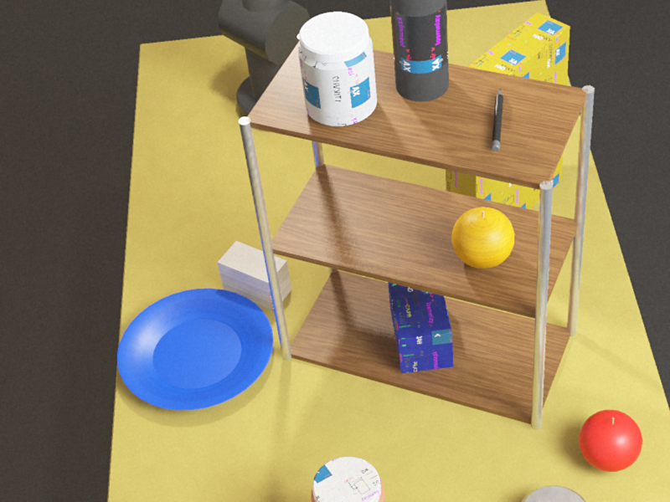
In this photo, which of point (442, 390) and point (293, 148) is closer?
point (442, 390)

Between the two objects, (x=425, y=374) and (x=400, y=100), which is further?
(x=425, y=374)

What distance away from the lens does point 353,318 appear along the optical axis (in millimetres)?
1755

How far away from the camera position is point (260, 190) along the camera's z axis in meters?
1.501

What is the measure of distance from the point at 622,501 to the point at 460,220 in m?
0.389

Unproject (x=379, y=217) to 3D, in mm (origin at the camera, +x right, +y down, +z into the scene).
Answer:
(56, -42, 1596)

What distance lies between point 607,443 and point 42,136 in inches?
80.18

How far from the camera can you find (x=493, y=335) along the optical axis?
171.2 centimetres

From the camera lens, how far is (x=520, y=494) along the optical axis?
5.081 feet

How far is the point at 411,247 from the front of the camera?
5.102ft

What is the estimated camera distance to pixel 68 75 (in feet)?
10.984

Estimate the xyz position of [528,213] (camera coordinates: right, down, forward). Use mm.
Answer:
(238, -46, 1577)

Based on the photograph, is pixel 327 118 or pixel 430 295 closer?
pixel 327 118

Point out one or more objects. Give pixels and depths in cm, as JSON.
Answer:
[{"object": "pen", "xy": [497, 121], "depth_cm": 137.8}, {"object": "block", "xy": [251, 274], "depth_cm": 175.7}]

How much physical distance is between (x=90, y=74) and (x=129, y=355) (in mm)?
1750

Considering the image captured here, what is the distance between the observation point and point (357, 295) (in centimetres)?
178.3

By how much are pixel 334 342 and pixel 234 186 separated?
0.364 m

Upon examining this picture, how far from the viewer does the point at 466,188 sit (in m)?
1.747
